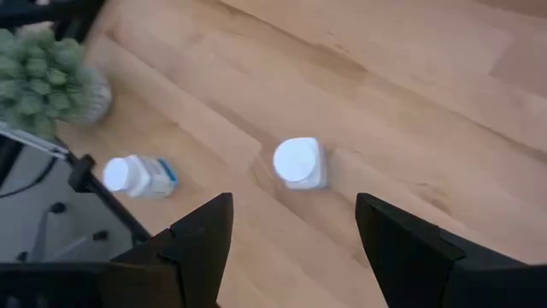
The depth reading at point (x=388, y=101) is 30.6 cm.
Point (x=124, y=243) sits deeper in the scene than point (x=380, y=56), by 111.6 cm.
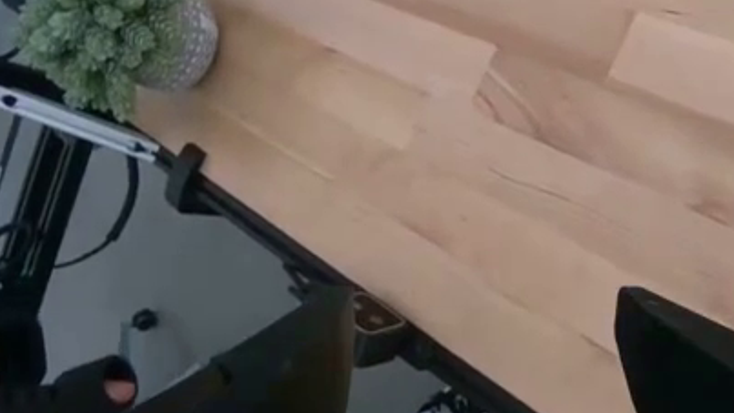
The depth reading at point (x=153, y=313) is 194.1 cm.
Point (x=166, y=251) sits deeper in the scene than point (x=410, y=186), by 151.4 cm.
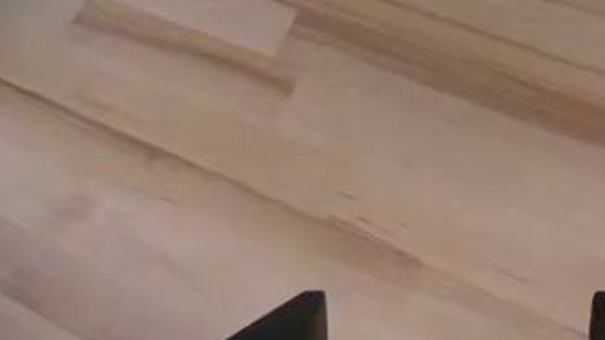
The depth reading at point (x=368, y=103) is 41.4 cm.
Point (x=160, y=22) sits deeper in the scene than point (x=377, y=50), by 6.9 cm.
